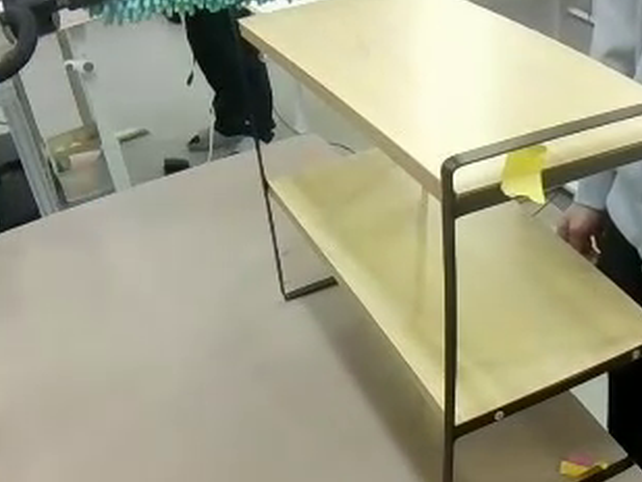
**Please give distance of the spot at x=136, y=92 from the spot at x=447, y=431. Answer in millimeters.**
3483 millimeters

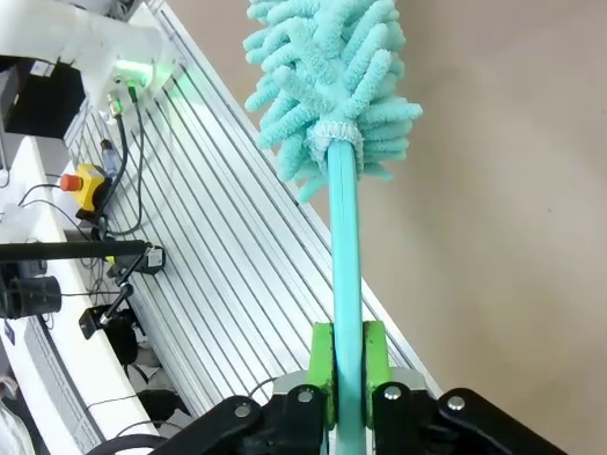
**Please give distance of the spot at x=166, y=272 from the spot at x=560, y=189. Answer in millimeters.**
657 millimeters

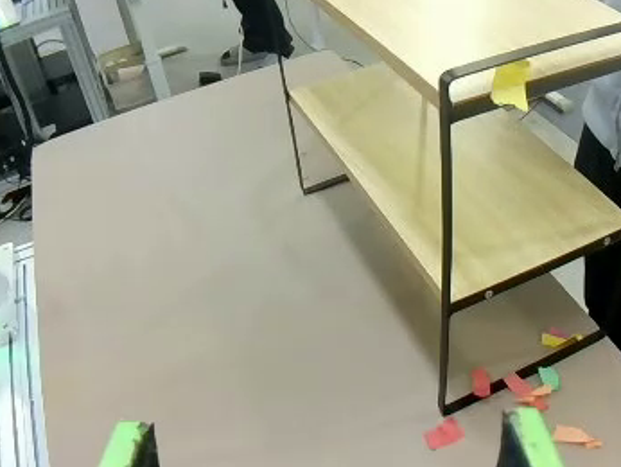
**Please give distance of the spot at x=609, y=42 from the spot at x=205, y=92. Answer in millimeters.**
851 millimeters

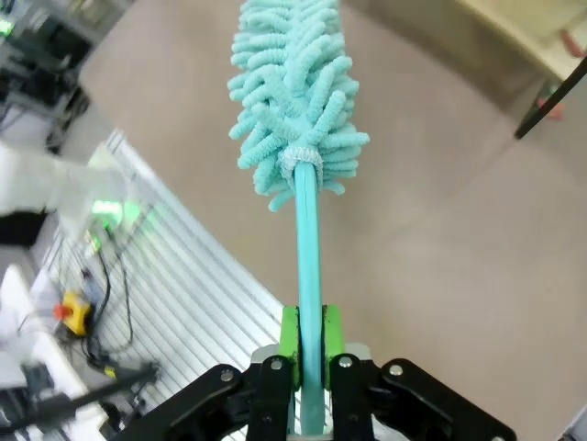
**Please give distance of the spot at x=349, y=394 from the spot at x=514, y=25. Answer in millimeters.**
370 millimeters

